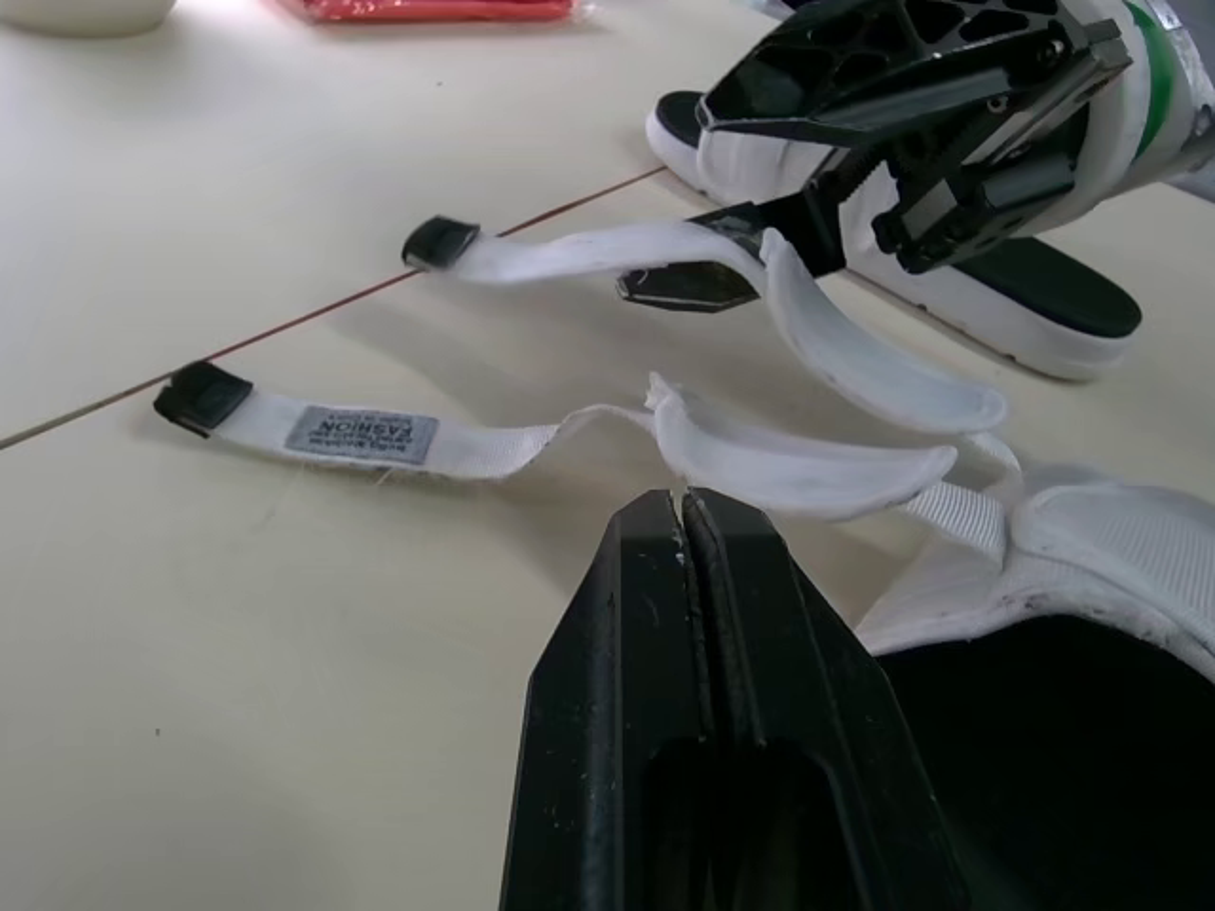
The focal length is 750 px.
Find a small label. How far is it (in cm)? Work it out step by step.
Position in the image: (327, 431)
Endpoints: (295, 427), (429, 442)
Apparent size = sqrt((429 - 295)**2 + (442 - 427)**2) = 135 px
Actual size ~ 3.5 cm
Depth = focal length * actual size / apparent size = 750 * 3.5 / 135 = 19.4 cm
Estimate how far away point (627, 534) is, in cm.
7.9
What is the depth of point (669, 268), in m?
0.214
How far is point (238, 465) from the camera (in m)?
0.193
